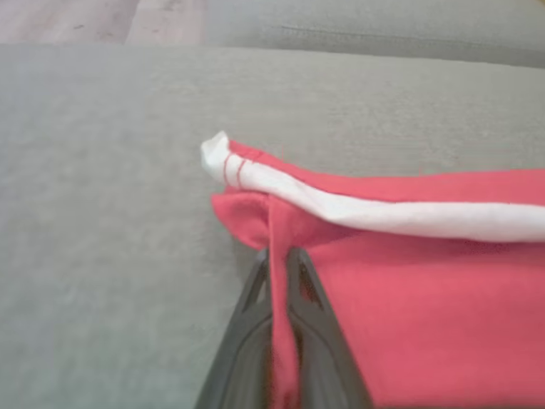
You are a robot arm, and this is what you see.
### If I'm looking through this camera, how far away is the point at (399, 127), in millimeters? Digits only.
201

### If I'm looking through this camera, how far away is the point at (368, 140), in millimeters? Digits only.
190

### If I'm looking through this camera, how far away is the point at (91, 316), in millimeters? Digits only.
112

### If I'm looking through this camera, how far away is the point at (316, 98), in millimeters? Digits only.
218

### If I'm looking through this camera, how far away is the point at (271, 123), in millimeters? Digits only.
193

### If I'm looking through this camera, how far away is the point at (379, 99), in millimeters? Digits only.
223

